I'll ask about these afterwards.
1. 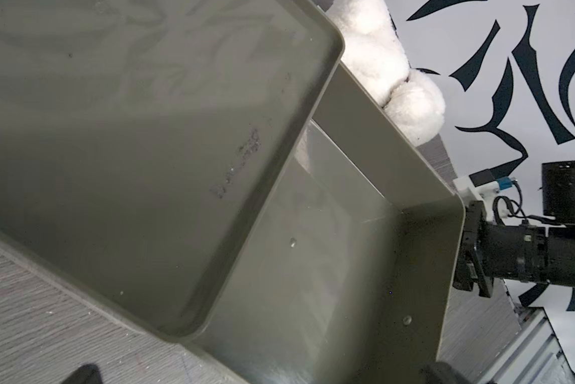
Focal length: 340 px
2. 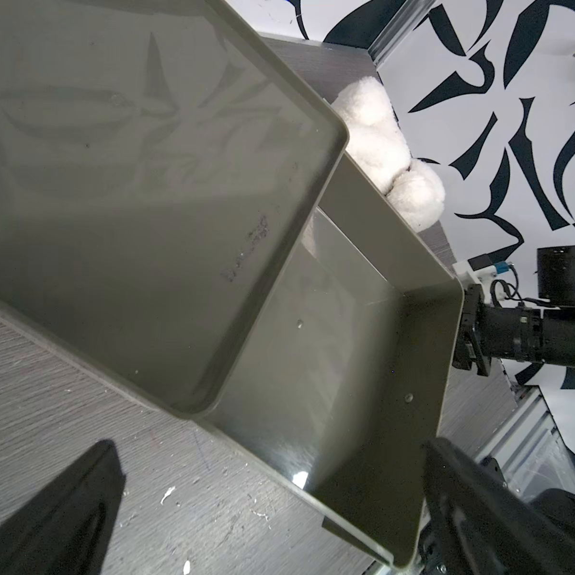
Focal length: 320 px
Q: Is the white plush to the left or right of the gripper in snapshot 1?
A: Right.
